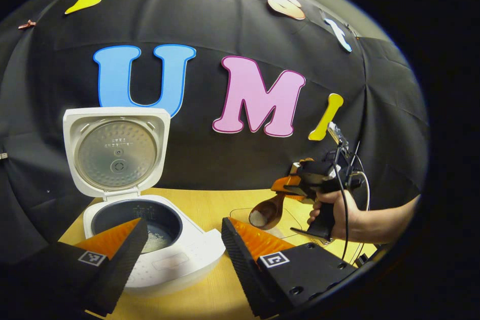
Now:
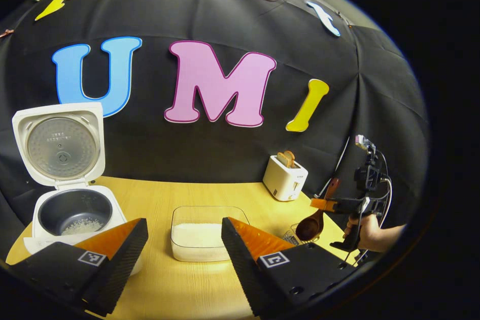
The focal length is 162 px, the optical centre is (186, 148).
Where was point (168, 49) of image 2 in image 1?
[220, 62]
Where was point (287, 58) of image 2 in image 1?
[313, 74]
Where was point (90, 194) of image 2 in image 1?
[146, 205]
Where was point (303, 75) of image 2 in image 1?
[324, 90]
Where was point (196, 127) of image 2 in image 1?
[238, 137]
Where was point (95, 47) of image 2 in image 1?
[145, 51]
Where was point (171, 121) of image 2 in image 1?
[218, 131]
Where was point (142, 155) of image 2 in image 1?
[184, 163]
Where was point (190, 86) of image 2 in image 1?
[237, 98]
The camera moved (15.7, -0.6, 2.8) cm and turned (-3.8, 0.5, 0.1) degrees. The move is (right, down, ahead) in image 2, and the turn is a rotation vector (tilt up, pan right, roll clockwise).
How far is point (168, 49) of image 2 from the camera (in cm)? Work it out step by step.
Same point in image 1: (220, 62)
Lens distortion: too large to triangulate
Depth by eye ≈ 39.8 cm
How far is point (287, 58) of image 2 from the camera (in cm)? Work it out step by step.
Same point in image 1: (313, 74)
Lens distortion: too large to triangulate
Depth by eye ≈ 41.1 cm
